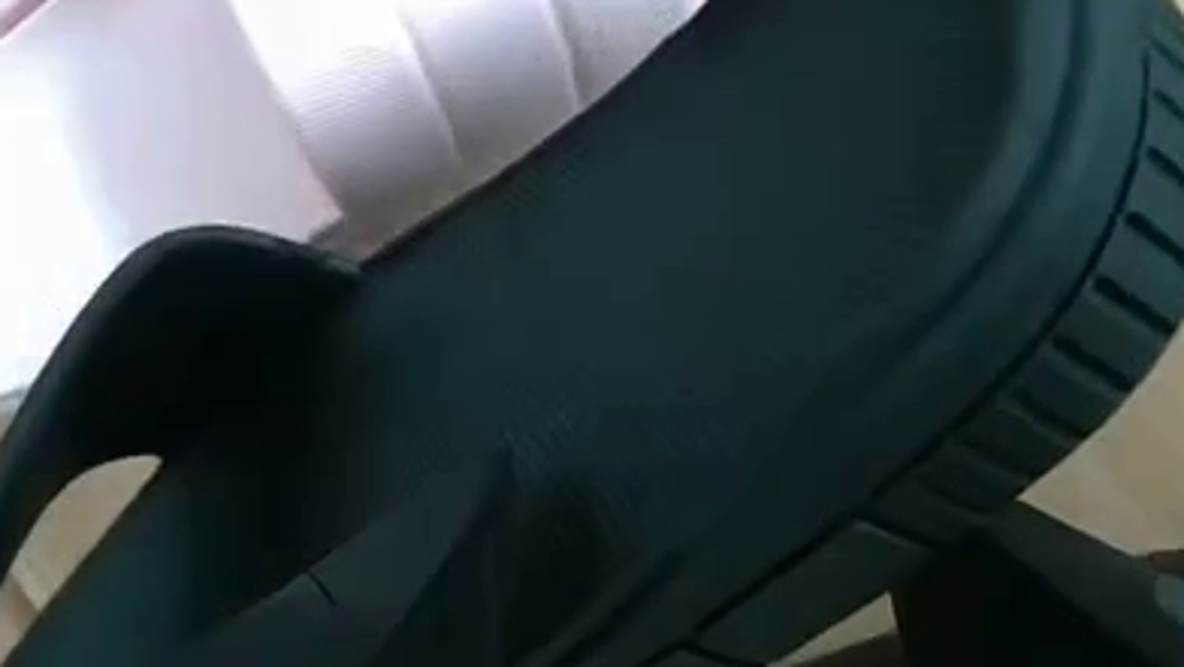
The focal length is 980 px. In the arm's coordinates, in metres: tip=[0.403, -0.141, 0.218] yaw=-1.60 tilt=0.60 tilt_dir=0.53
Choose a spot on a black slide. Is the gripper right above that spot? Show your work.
Black slide: at (780, 294)
Spot straight below the gripper: (711, 486)
Gap right in the picture ≈ 0.009 m
Gap up in the picture ≈ 0.019 m
Picture right, in the arm's axes = (cos(yaw), sin(yaw)) = (cos(-1.60), sin(-1.60)) = (-0.029, -1.000)
Picture up, in the arm's axes = (-sin(yaw), cos(yaw)) = (1.000, -0.029)
Move = gap right × picture right + gap up × picture up = 0.009 × (-0.029, -1.000) + 0.019 × (1.000, -0.029) = (0.019, -0.010) m
New position = tip + move = (0.403, -0.141) + (0.019, -0.010) = (0.422, -0.151) m
Distance to move = √(0.019² + (-0.010)²) = 0.021 m
Lined up (within 0.02 m)? 0.021 ≥ 0.02, so no
